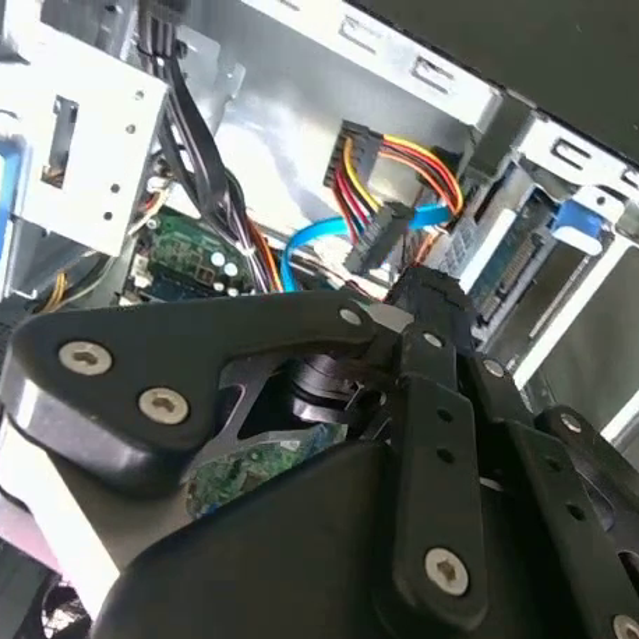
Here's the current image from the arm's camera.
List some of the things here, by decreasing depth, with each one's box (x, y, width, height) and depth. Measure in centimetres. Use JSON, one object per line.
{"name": "green circuit board", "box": [187, 424, 159, 94], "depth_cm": 43.5}
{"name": "green circuit board", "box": [151, 213, 88, 74], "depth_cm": 33.6}
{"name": "black cable bundle", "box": [138, 0, 141, 293], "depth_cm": 20.5}
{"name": "black power connector", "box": [324, 120, 58, 67], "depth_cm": 18.6}
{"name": "black power connector", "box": [345, 202, 71, 73], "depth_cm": 15.8}

